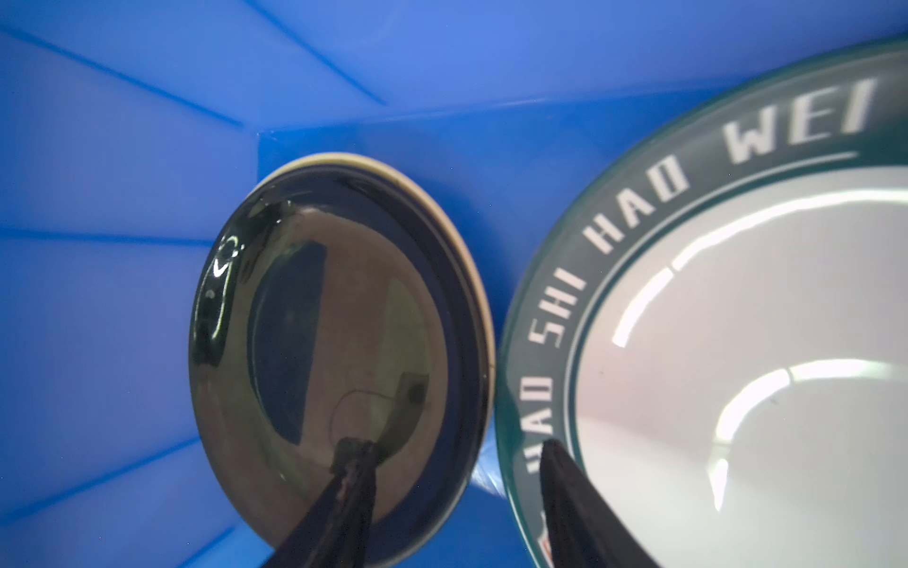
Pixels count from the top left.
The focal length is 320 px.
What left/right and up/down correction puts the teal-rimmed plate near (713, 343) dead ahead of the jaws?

78 mm right; 28 mm up

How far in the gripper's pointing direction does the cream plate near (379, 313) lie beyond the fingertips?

47 mm

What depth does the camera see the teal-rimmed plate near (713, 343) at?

95 mm

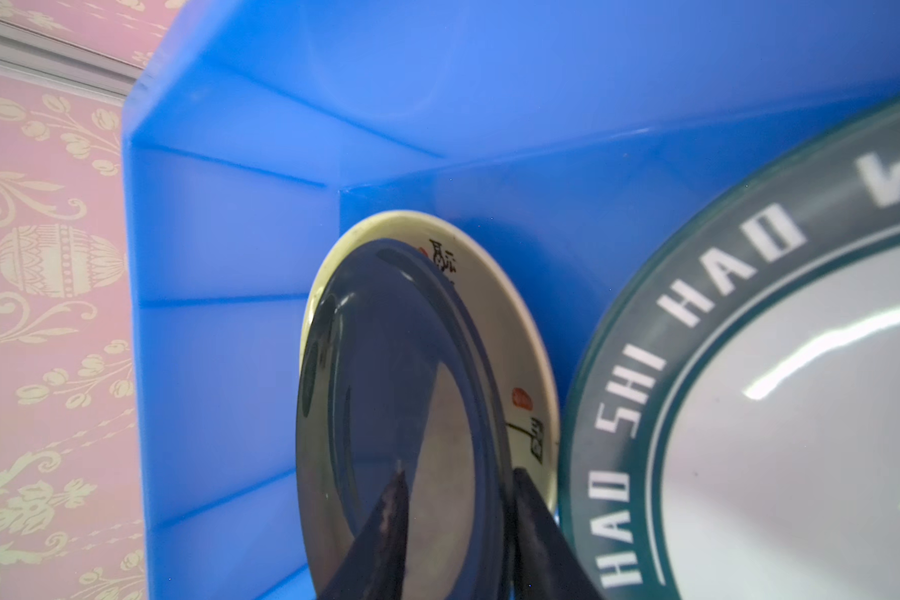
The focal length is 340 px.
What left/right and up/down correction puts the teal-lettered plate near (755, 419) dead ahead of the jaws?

74 mm right; 25 mm up

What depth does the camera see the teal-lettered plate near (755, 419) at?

83 mm

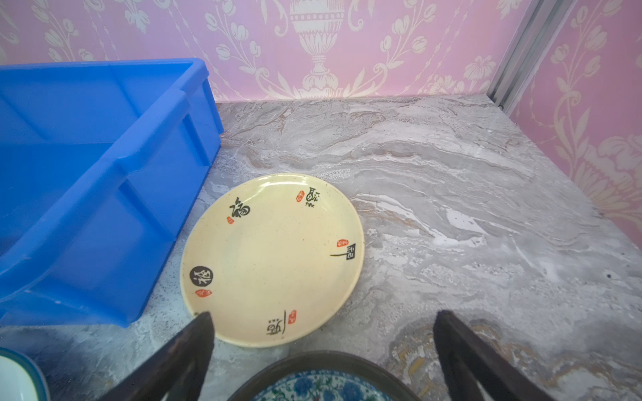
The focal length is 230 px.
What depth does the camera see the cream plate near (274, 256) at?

202 mm

